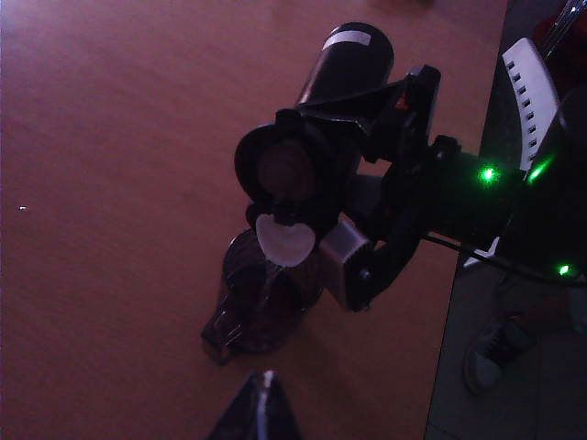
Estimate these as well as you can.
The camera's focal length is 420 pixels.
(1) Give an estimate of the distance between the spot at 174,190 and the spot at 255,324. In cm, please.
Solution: Approximately 20.4cm
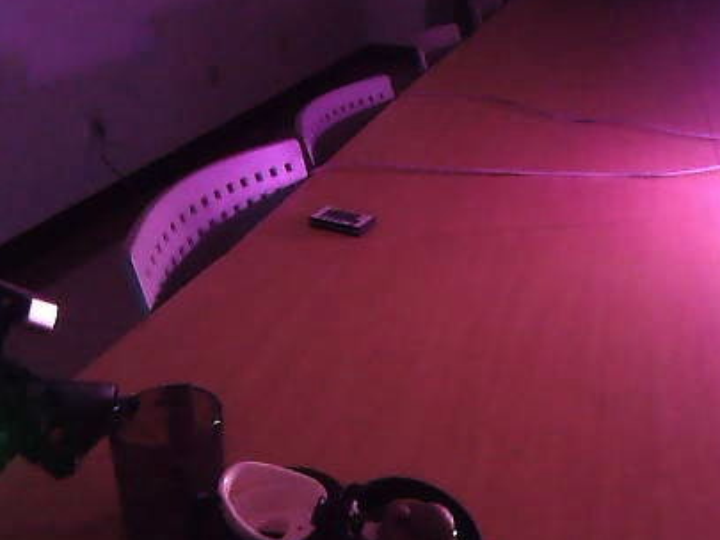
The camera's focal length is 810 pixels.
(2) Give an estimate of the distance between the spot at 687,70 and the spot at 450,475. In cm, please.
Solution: Approximately 182.8cm
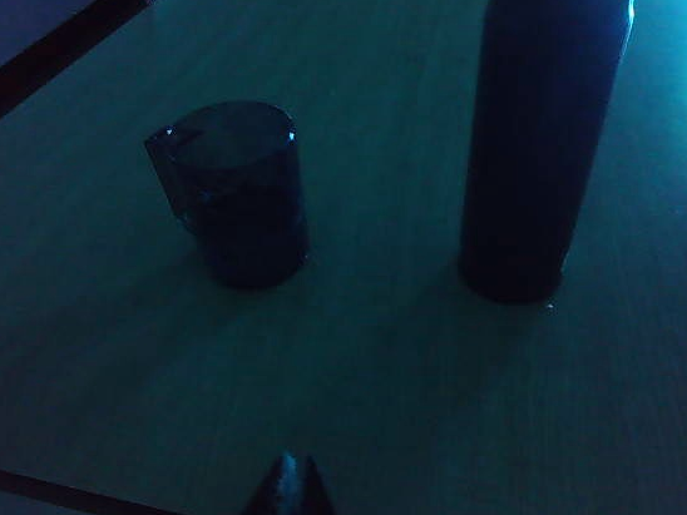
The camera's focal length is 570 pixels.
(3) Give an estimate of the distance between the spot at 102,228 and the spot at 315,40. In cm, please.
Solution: Approximately 35.4cm
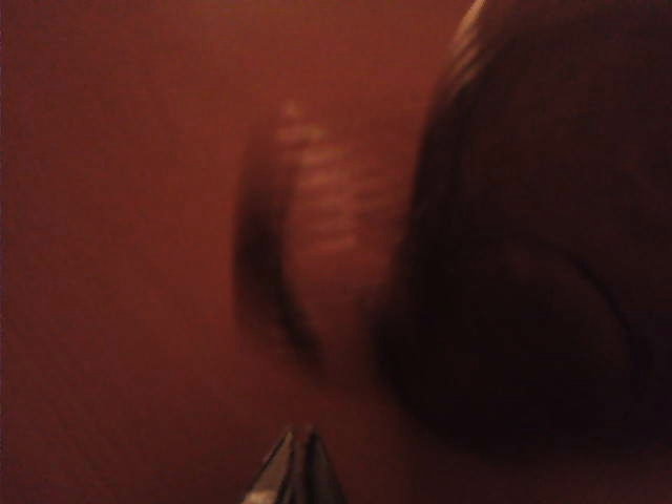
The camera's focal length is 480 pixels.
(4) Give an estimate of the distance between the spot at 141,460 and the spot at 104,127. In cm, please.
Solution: Approximately 10.5cm
